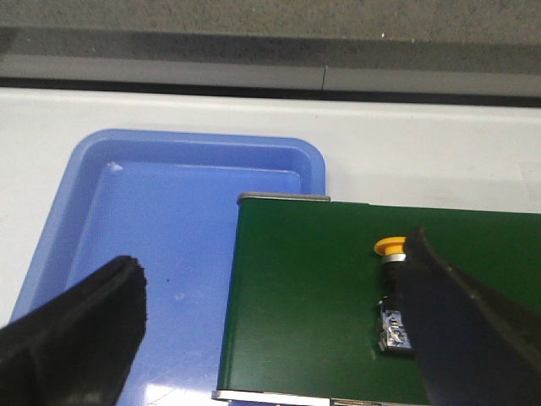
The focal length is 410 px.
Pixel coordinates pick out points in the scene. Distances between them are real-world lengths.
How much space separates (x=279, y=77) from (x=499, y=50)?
0.745 ft

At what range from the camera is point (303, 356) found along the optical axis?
28.9cm

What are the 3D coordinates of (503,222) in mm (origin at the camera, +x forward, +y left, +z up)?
(338, -188, -31)

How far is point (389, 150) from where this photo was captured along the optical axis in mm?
465

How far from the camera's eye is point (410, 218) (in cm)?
34.2

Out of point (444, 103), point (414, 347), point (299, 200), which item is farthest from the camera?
point (444, 103)

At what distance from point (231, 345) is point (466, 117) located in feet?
1.221

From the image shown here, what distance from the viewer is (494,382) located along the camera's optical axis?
2.89 inches

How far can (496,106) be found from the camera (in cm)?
50.0

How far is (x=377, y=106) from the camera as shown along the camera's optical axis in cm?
49.7

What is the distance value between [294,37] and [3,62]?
1.100 feet

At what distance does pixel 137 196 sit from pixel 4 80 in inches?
9.81

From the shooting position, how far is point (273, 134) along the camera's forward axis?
1.554 ft

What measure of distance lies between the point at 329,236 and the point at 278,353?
0.321 feet

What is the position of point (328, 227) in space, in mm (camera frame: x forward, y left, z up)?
(339, -47, -36)

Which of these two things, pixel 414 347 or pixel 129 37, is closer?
pixel 414 347

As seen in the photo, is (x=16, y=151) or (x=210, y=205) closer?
(x=210, y=205)

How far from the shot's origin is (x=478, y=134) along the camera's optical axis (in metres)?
0.474

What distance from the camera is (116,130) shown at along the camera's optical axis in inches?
17.17

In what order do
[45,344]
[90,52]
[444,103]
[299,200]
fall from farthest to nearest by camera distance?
1. [444,103]
2. [90,52]
3. [299,200]
4. [45,344]

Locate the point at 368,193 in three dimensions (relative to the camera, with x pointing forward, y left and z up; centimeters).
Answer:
(43.6, -10.3, -1.0)

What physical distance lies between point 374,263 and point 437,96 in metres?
0.267

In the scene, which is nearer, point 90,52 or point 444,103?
point 90,52
